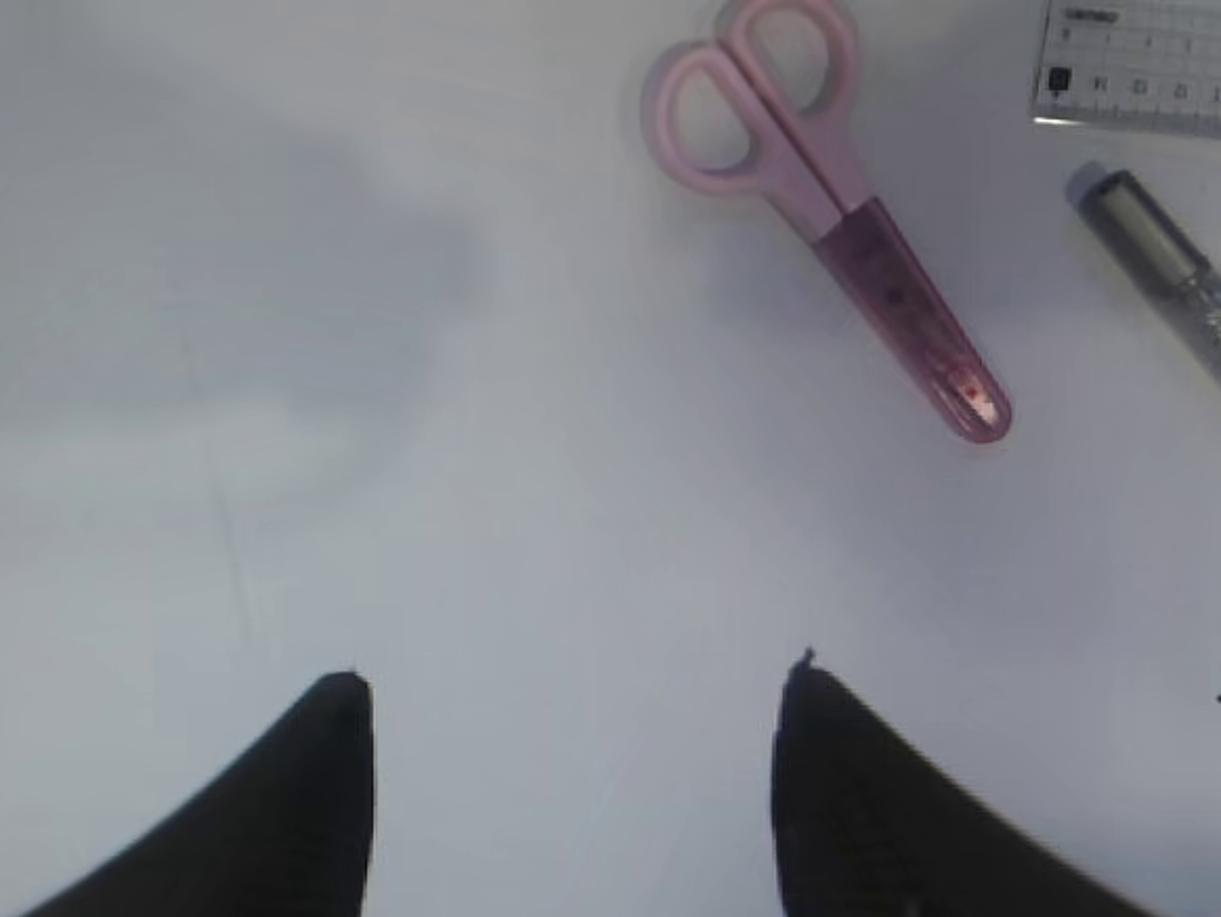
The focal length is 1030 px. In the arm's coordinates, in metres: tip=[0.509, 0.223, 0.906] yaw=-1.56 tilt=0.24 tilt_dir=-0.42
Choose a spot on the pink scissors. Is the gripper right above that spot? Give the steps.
Pink scissors: at (829, 200)
Where the gripper would land: (511, 516)
Gap right in the image ~ 0.075 m
Gap up in the image ~ 0.076 m
Image right, in the arm's axes = (cos(yaw), sin(yaw)) = (cos(-1.56), sin(-1.56)) = (0.011, -1.000)
Image up, in the arm's axes = (-sin(yaw), cos(yaw)) = (1.000, 0.011)
Move = gap right * image right + gap up * image up = 0.075 * (0.011, -1.000) + 0.076 * (1.000, 0.011) = (0.077, -0.074) m
Target = tip + move = (0.509, 0.223) + (0.077, -0.074) = (0.586, 0.149) m
Length of the move = sqrt(0.077**2 + (-0.074)**2) = 0.107 m
Lined up (within 0.02 m)? 0.107 >= 0.02, so no
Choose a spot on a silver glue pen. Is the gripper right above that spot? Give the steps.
Silver glue pen: at (1154, 263)
Where the gripper would land: (511, 516)
Gap right in the image ~ 0.155 m
Gap up in the image ~ 0.062 m
Image right, in the arm's axes = (cos(yaw), sin(yaw)) = (cos(-1.56), sin(-1.56)) = (0.011, -1.000)
Image up, in the arm's axes = (-sin(yaw), cos(yaw)) = (1.000, 0.011)
Move = gap right * image right + gap up * image up = 0.155 * (0.011, -1.000) + 0.062 * (1.000, 0.011) = (0.064, -0.154) m
Target = tip + move = (0.509, 0.223) + (0.064, -0.154) = (0.573, 0.069) m
Length of the move = sqrt(0.064**2 + (-0.154)**2) = 0.167 m
Lined up (within 0.02 m)? 0.167 >= 0.02, so no
